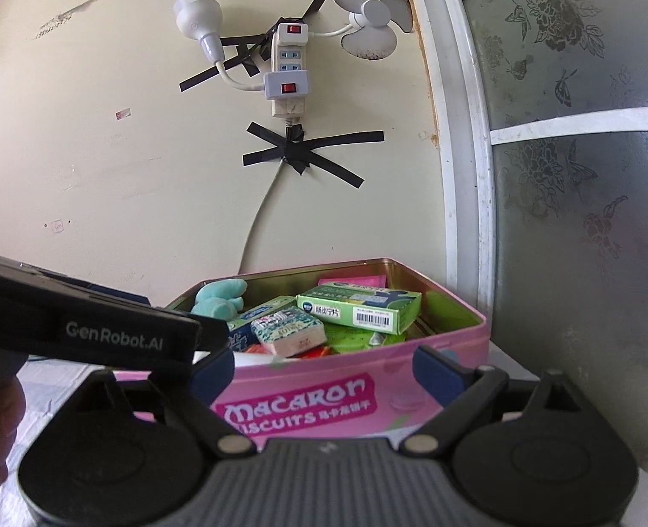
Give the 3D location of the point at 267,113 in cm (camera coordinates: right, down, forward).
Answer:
(-9.3, -24.9, 48.1)

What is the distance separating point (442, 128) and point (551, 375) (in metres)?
0.511

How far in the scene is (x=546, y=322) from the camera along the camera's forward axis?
36.6cm

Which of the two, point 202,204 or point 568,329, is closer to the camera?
point 568,329

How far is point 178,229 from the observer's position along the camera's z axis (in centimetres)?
50.6

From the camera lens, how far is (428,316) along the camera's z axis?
1.154ft

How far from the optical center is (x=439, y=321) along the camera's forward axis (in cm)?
31.8

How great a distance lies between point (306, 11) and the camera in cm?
44.4

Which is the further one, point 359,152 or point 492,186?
point 359,152

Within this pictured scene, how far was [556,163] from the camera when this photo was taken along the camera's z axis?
30.6cm

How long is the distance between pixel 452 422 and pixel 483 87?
0.537 m

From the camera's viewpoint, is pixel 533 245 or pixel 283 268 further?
pixel 283 268

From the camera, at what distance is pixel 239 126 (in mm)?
481

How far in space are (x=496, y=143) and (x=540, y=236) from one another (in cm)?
16.4

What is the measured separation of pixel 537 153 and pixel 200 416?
1.498 feet

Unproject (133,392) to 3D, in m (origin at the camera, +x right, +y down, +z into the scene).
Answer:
(-0.056, 0.037, 0.075)

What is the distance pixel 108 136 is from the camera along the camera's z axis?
45.5cm

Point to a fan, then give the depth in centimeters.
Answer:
(371, 23), 31.8 centimeters
